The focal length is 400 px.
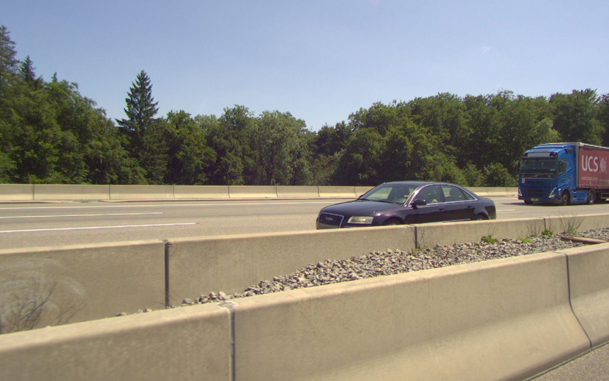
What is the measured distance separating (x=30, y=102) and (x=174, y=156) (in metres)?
31.0

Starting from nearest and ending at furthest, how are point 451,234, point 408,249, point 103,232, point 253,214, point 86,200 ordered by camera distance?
point 408,249 < point 451,234 < point 103,232 < point 253,214 < point 86,200

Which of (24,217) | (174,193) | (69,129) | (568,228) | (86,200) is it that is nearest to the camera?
(568,228)

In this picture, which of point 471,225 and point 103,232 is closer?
point 471,225

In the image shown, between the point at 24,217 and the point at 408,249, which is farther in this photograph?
the point at 24,217

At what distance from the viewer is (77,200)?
61.4 ft

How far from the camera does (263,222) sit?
1238 cm

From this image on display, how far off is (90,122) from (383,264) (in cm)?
5687

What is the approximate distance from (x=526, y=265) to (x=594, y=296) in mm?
1312

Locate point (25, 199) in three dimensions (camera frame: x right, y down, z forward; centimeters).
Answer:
(-1319, 44, 1805)

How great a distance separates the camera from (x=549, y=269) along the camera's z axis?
3860 mm

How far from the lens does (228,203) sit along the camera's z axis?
755 inches

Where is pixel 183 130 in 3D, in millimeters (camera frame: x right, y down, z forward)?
(-22764, -10725, 73181)

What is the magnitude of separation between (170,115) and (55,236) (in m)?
72.3

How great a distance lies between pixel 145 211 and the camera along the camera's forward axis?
14.5m

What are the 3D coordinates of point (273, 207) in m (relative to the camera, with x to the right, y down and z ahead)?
(-1.42, 0.73, 17.89)

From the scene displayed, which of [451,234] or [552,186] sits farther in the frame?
[552,186]

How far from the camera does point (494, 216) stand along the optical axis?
7.12m

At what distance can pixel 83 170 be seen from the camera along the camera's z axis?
57.6 m

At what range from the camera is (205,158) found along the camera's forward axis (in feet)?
253

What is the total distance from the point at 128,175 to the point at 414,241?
6383 centimetres

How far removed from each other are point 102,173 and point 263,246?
6271 centimetres

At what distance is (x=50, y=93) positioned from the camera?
52270mm
